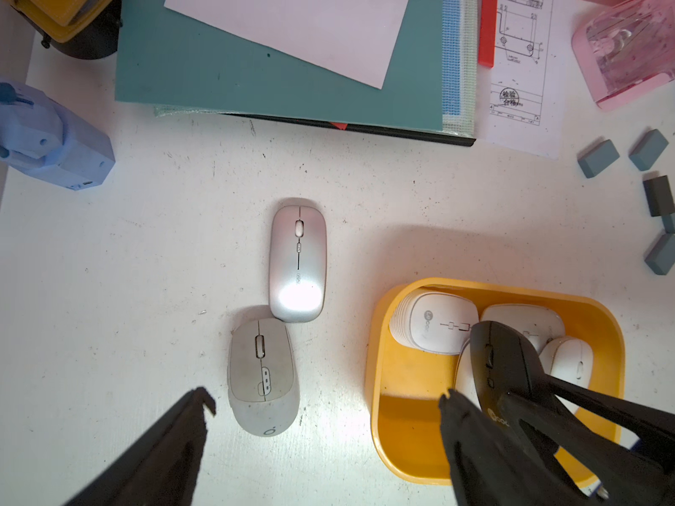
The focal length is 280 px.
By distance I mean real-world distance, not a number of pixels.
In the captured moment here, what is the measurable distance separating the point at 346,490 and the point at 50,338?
0.324m

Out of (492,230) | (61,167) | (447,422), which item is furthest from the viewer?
(492,230)

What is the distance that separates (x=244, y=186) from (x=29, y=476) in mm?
321

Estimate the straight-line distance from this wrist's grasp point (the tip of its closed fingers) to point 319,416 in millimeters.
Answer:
230

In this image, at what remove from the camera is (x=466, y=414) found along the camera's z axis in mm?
83

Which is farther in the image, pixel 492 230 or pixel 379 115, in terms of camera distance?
pixel 492 230

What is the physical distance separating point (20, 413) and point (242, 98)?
1.121ft

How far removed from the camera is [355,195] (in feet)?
1.014

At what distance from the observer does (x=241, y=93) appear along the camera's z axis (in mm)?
256

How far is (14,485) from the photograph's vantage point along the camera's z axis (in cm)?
24.5

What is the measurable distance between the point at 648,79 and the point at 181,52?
525 millimetres

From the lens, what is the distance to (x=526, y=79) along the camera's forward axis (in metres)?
0.348

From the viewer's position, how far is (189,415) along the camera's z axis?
84mm

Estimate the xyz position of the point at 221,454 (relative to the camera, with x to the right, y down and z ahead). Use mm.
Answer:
(-116, 188, 278)

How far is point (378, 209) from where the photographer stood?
0.313 meters

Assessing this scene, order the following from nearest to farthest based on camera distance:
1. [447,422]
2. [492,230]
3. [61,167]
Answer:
1. [447,422]
2. [61,167]
3. [492,230]

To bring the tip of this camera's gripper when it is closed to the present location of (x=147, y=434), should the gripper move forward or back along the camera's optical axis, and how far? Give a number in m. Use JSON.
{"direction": "back", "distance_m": 0.024}

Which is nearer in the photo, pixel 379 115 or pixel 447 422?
pixel 447 422

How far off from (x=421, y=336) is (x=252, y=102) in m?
0.265

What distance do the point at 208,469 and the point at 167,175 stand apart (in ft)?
0.908

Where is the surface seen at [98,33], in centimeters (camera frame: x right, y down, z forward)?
(-21.7, -18.7, 24.2)

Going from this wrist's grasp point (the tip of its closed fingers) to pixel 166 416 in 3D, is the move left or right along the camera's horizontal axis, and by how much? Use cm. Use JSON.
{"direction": "left", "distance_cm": 4.4}

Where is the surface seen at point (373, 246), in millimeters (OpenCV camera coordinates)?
(38, -6, 312)

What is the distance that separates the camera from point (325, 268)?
0.282 m

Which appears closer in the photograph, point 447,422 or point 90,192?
point 447,422

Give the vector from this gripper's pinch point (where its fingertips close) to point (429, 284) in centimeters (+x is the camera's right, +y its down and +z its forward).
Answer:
(8.6, -2.3, 16.0)

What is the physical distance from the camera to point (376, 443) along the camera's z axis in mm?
239
